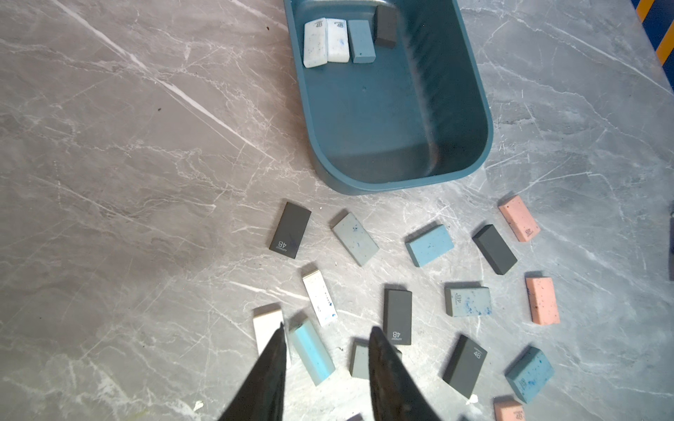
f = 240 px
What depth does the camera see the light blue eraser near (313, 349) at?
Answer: 19.8 centimetres
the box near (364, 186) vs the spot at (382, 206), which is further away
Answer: the spot at (382, 206)
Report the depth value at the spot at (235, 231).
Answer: 21.8 centimetres
